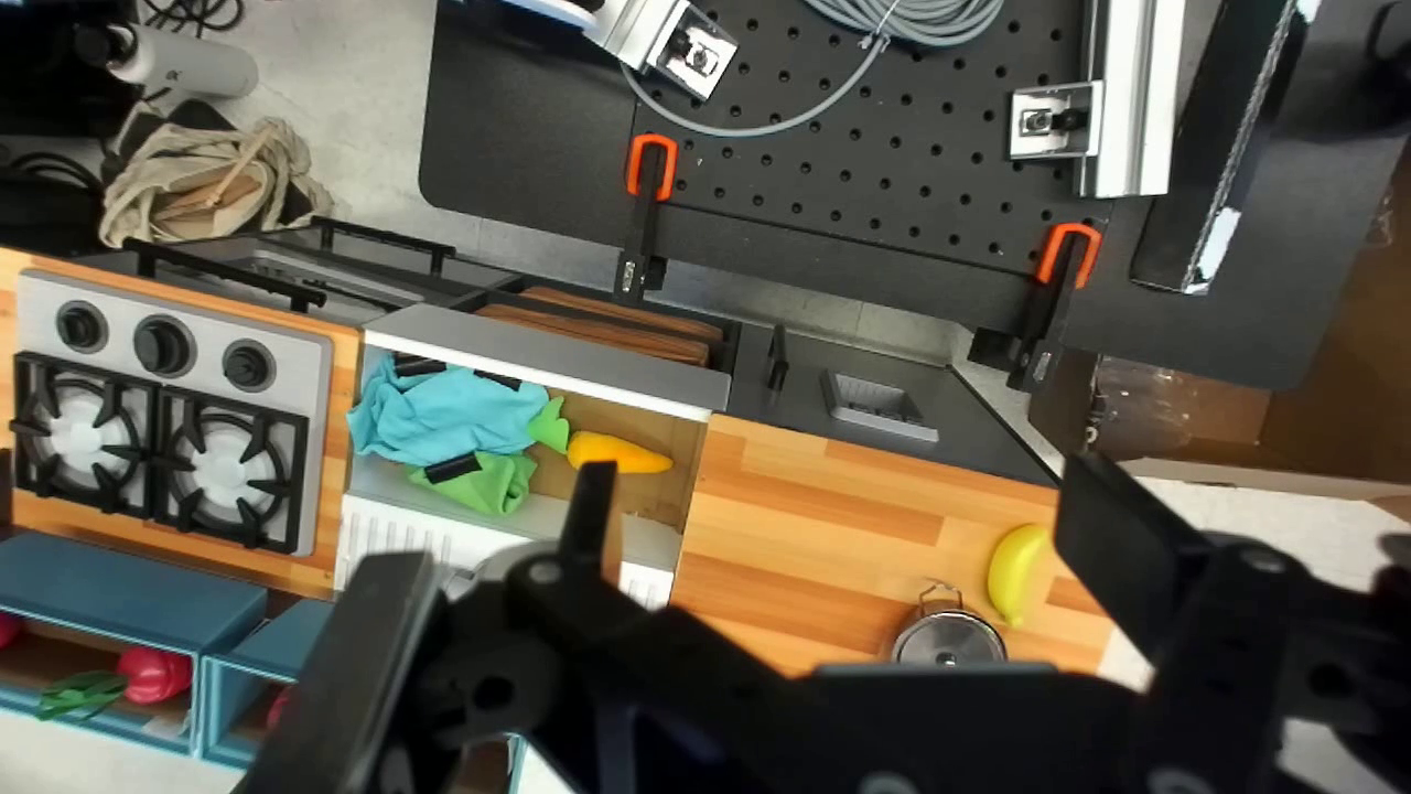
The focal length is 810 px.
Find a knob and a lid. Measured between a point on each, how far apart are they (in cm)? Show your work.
Knob: pixel (163, 349), depth ≈ 74.5 cm
Lid: pixel (948, 641), depth ≈ 73.9 cm
Offset across the image ≈ 76.8 cm
Depth offset = 74.5 − 73.9 = 0.6 cm
Straight-line distance = √(offset across the image² + depth offset²) = √(76.8² + 0.6²) = 76.8 cm
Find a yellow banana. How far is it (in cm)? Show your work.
Location: (1021, 547)
Edge pixels: (999, 611), (1030, 523)
Size in pixels = √((1030 − 999)² + (611 − 523)²) = 93 px
Physical size ≈ 8.3 cm
Depth = focal length × physical size / size in pixels = 810 × 8.3 / 93 = 72.3 cm
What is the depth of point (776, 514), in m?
0.744
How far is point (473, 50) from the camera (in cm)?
54.5
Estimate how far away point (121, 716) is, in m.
0.668
